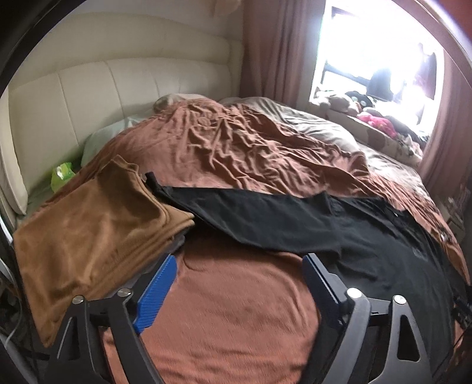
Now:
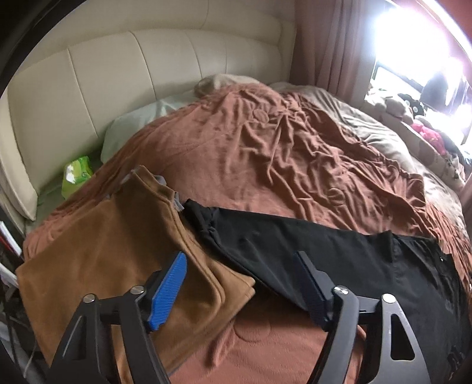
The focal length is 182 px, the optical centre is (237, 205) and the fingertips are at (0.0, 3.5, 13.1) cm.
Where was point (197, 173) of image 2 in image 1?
[155, 162]
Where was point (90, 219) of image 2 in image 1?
[76, 193]
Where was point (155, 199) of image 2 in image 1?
[126, 171]
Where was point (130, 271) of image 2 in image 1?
[106, 215]
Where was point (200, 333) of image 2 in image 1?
[151, 240]
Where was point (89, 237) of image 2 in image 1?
[76, 203]
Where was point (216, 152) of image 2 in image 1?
[169, 148]
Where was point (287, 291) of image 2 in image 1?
[224, 229]
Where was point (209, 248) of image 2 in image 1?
[161, 197]
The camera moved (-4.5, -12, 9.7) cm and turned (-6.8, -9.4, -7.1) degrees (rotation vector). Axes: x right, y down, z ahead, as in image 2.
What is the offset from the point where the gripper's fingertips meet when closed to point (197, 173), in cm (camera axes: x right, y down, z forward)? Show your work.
Match in image 1: (155, 162)
Lens distortion: too large to triangulate
Estimated depth ≈ 33.0 cm
Right of the camera ≈ -7.4 cm
Down from the camera ≈ -6.0 cm
From the fingertips = (right, down, depth) - fingertips = (-7.4, -6.0, 33.0) - (0.0, 3.5, 13.1) = (-7.4, -9.5, 19.9) cm
Would the fingertips close on that exact spot? no
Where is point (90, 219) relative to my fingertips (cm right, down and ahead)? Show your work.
Match in image 1: (76, 193)
Lens distortion: too large to triangulate
Estimated depth ≈ 21.2 cm
Right of the camera ≈ -22.7 cm
Down from the camera ≈ 2.1 cm
From the fingertips = (right, down, depth) - fingertips = (-22.7, 2.1, 21.2) - (0.0, 3.5, 13.1) = (-22.7, -1.4, 8.1) cm
Would the fingertips close on that exact spot? no
